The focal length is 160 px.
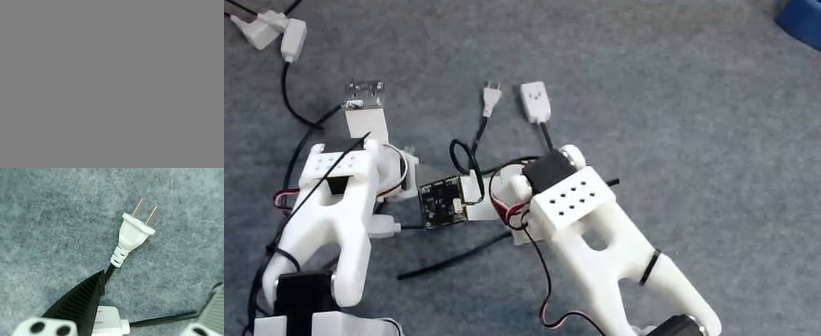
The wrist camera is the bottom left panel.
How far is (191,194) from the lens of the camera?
11.5 centimetres

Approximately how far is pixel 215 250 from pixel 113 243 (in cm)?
8.0

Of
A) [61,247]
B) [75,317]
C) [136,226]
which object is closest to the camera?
[75,317]

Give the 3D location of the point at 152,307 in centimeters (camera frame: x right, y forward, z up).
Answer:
(3.5, 13.8, -4.9)

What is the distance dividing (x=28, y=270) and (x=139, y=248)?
94mm

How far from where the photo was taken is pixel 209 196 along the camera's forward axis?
0.115 meters

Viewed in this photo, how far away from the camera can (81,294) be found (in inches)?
3.92

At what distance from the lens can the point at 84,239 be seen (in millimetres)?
125

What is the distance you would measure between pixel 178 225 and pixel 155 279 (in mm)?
46

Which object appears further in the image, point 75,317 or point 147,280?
point 147,280

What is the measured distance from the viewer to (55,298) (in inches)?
5.42

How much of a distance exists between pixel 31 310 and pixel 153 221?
0.426 feet

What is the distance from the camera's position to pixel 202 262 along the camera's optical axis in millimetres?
127

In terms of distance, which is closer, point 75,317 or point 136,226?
point 75,317

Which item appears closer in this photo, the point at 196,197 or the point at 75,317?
the point at 75,317

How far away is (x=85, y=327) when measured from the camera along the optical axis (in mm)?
85

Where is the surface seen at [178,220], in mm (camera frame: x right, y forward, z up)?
(50, 120, 24)

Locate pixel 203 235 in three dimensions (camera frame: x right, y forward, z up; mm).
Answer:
(71, 122, 12)

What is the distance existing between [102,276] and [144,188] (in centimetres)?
7.2

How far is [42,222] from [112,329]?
3.80 inches

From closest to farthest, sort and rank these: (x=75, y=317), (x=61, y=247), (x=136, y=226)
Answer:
(x=75, y=317) → (x=136, y=226) → (x=61, y=247)

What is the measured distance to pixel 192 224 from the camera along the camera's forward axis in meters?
0.120

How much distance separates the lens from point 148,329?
0.144m
